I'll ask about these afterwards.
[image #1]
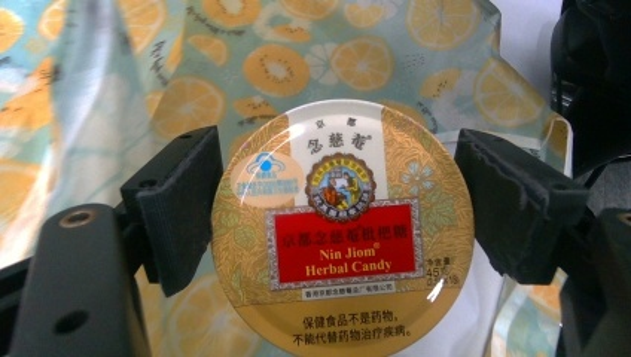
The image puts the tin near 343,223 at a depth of 7.9 cm.
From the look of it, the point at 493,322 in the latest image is 18.7 cm from the camera.
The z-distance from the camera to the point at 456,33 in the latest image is 22.6 cm.
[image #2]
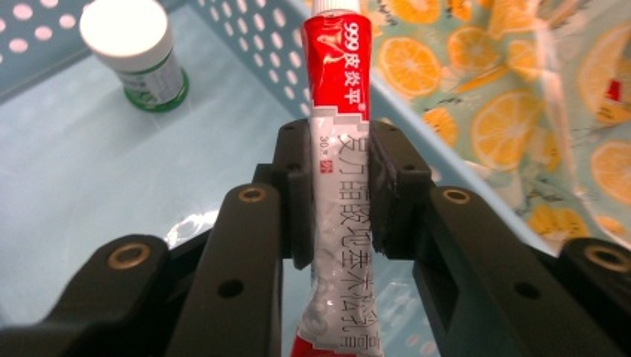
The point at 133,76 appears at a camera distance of 17.1 cm.
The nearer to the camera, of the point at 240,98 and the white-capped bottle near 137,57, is the white-capped bottle near 137,57.
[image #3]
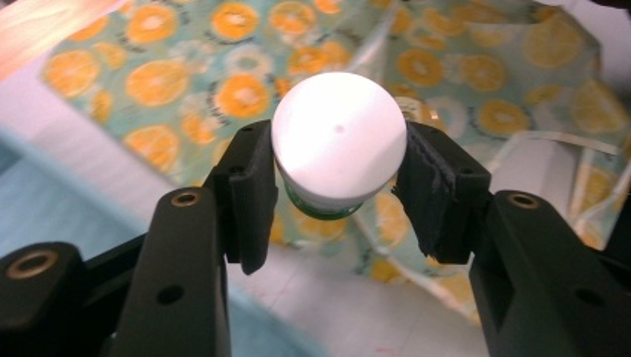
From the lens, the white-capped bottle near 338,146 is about 8.7 cm away.
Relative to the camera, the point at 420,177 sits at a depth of 9.3 cm.
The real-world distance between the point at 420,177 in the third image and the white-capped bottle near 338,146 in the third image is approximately 2.6 cm.
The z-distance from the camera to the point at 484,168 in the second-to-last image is 20.0 cm.
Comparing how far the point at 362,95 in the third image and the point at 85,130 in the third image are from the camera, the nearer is the point at 362,95 in the third image.
